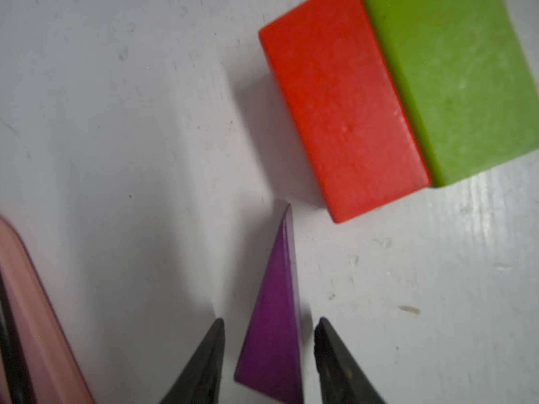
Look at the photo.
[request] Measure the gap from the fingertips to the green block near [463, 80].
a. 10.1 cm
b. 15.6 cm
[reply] a
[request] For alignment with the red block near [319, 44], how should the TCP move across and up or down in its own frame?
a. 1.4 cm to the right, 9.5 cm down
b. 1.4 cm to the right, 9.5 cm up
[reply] b
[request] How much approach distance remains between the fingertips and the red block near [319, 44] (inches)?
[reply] 0.5 in
